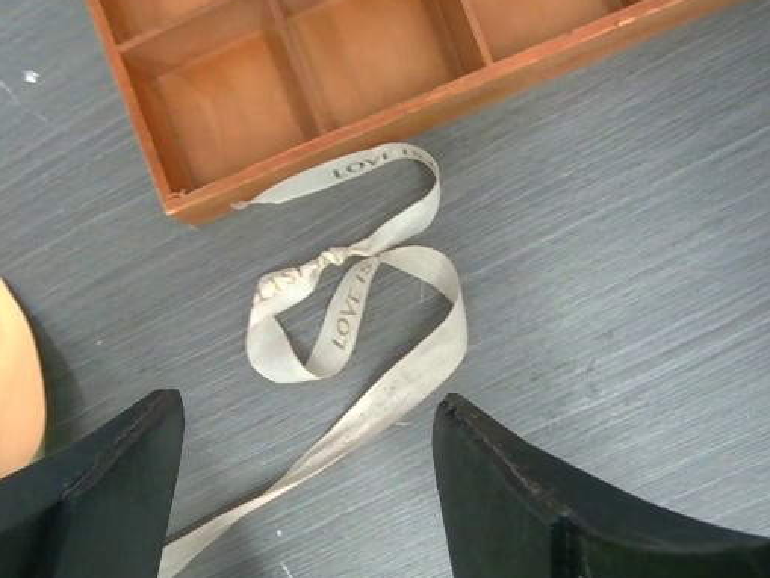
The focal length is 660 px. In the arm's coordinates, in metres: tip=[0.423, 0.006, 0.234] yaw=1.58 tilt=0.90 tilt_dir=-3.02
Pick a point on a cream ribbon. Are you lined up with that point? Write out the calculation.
Cream ribbon: at (419, 372)
Going straight down, the gripper lands at: (367, 366)
Offset right in the image ≈ 0.028 m
Offset up in the image ≈ -0.002 m
Image right, in the arm's axes = (cos(yaw), sin(yaw)) = (cos(1.58), sin(1.58)) = (-0.009, 1.000)
Image up, in the arm's axes = (-sin(yaw), cos(yaw)) = (-1.000, -0.009)
Move = offset right × image right + offset up × image up = 0.028 × (-0.009, 1.000) + (-0.002) × (-1.000, -0.009) = (0.002, 0.028) m
Target = tip + move = (0.423, 0.006) + (0.002, 0.028) = (0.425, 0.034) m
Length of the move = √(0.002² + 0.028²) = 0.028 m
Lined up (within 0.02 m)? 0.028 ≥ 0.02, so no
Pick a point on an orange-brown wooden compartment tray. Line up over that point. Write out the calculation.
Orange-brown wooden compartment tray: at (294, 59)
Going straight down, the gripper lands at: (367, 366)
Offset right in the image ≈ -0.036 m
Offset up in the image ≈ 0.162 m
Image right, in the arm's axes = (cos(yaw), sin(yaw)) = (cos(1.58), sin(1.58)) = (-0.009, 1.000)
Image up, in the arm's axes = (-sin(yaw), cos(yaw)) = (-1.000, -0.009)
Move = offset right × image right + offset up × image up = -0.036 × (-0.009, 1.000) + 0.162 × (-1.000, -0.009) = (-0.162, -0.037) m
Target = tip + move = (0.423, 0.006) + (-0.162, -0.037) = (0.261, -0.031) m
Length of the move = √((-0.162)² + (-0.037)²) = 0.166 m
Lined up before moving (within 0.02 m)? 0.166 ≥ 0.02, so no
